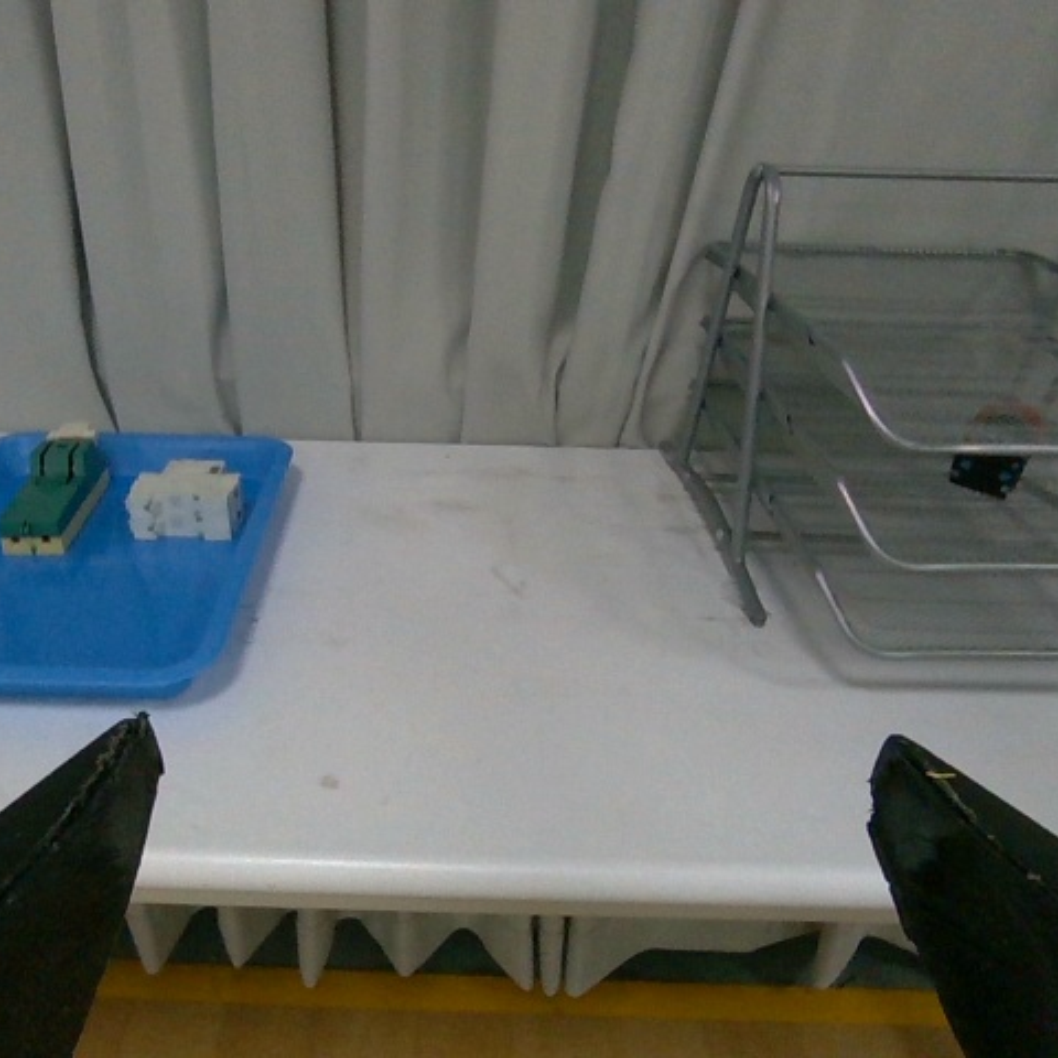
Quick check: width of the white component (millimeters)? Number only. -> 82
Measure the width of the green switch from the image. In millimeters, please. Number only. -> 57
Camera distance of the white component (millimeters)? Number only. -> 637
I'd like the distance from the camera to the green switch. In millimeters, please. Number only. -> 655
